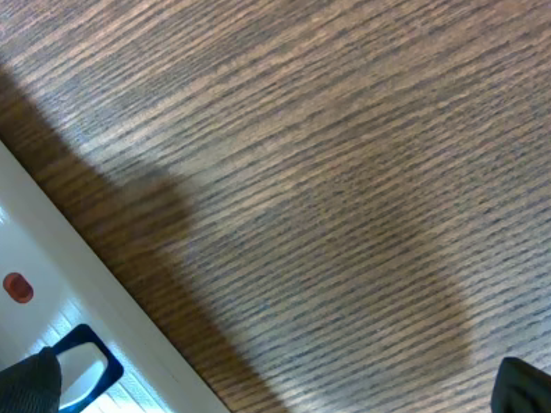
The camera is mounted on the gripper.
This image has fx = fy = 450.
For the fingertips to meet the small red light at (17, 285), what sideways, vertical and forward/back shift is required in inches?
left by 2.4 in, up by 0.5 in, forward by 0.7 in
